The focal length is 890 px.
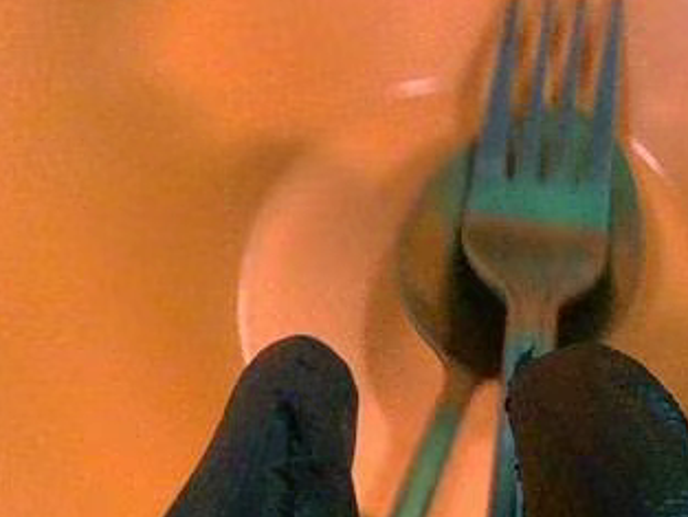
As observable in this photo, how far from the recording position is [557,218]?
0.496 ft

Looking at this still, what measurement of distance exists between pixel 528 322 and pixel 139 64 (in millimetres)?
76

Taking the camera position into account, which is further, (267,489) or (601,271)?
(601,271)

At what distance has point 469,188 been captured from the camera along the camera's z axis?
6.25 inches

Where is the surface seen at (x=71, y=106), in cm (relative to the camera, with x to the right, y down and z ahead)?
(-4.3, -2.4, 14.3)

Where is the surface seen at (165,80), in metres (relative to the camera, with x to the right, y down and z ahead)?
(-0.030, -0.030, 0.153)

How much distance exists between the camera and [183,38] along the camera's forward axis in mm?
153

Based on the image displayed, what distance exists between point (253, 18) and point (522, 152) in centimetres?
5.3

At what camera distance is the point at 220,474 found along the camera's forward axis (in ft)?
0.240

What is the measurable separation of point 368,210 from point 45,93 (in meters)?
0.061

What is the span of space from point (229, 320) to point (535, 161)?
0.062 metres

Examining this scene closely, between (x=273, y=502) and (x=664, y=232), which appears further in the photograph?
(x=664, y=232)

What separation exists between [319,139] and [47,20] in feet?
0.176

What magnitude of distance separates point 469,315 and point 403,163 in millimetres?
36

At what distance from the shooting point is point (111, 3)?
14.4 centimetres

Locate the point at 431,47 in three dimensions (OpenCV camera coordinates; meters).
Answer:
(0.017, -0.039, 0.169)

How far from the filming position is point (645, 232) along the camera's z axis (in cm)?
16.3

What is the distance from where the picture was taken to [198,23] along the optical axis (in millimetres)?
153

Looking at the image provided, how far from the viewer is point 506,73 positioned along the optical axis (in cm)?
16.5

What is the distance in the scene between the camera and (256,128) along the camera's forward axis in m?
0.164

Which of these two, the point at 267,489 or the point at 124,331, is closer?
the point at 267,489
